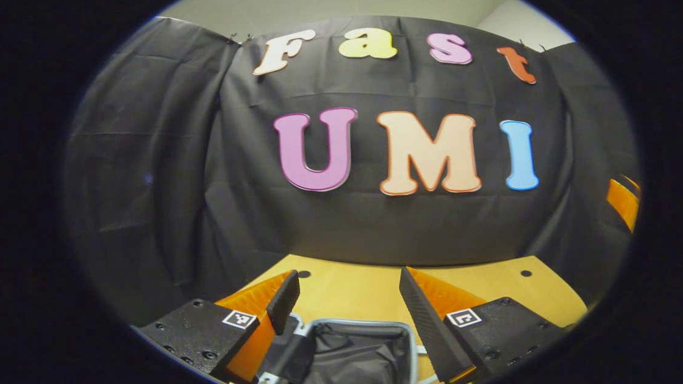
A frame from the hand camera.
Input: Would pixel column 217, row 149 be farther from the viewpoint than pixel column 463, row 94? Reply YES or NO.
Output: YES.
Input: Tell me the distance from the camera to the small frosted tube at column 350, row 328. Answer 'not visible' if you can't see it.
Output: not visible
Input: What distance is pixel column 276, row 216 from the camera at?
Output: Approximately 759 mm.
Input: Locate a wooden table and estimate the distance from the camera (millimetres). Answer 'not visible' if you can't see it.
Output: column 483, row 279, 477 mm
Input: Can you tell me whether the black cloth wall at column 386, row 233 or pixel column 367, row 296 is closer to the camera? Answer 'not visible' if you can't see it.
Output: Pixel column 367, row 296.
